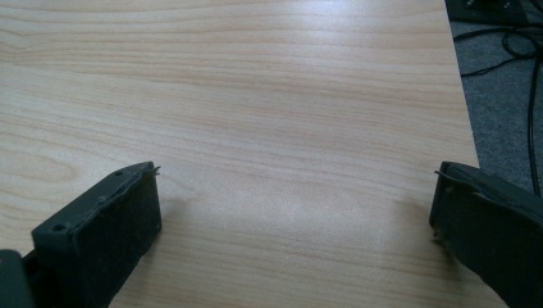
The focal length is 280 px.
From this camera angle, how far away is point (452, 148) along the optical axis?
0.112m

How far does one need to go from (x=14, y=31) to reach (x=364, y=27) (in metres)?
0.179

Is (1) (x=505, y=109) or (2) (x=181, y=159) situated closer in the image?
(2) (x=181, y=159)

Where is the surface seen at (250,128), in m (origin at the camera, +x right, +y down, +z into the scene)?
(-0.008, -0.011, 0.116)

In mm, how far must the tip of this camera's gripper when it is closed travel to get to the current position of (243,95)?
42

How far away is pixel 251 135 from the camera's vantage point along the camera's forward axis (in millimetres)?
115

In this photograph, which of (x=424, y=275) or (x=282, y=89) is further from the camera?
(x=282, y=89)

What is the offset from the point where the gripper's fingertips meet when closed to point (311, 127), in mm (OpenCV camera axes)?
(8, -20, 4)

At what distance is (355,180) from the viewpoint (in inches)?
4.19

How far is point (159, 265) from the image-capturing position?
94 millimetres

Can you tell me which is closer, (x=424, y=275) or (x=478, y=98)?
(x=424, y=275)

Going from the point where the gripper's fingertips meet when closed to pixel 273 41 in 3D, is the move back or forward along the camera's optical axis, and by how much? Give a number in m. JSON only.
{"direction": "forward", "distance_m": 0.026}

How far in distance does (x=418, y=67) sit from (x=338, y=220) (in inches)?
3.33

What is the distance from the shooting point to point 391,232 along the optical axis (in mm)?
98

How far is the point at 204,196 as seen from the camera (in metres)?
0.104

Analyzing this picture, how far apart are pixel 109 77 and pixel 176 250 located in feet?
0.287

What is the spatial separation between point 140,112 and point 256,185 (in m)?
0.061

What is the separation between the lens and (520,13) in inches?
43.71

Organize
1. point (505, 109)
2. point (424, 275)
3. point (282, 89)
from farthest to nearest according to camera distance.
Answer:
1. point (505, 109)
2. point (282, 89)
3. point (424, 275)

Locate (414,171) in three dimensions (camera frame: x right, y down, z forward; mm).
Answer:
(56, 6, 108)

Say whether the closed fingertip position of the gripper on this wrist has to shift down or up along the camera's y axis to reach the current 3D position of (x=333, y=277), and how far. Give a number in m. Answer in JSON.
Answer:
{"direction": "down", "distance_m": 0.032}

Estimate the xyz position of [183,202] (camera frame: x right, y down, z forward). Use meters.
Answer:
(-0.032, 0.017, 0.103)

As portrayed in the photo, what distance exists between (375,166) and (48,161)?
130 mm

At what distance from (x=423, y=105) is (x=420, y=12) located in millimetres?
62

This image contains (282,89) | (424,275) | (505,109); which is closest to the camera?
(424,275)

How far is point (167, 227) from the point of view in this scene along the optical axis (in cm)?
9.9

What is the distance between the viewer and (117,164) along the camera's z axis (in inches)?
4.30
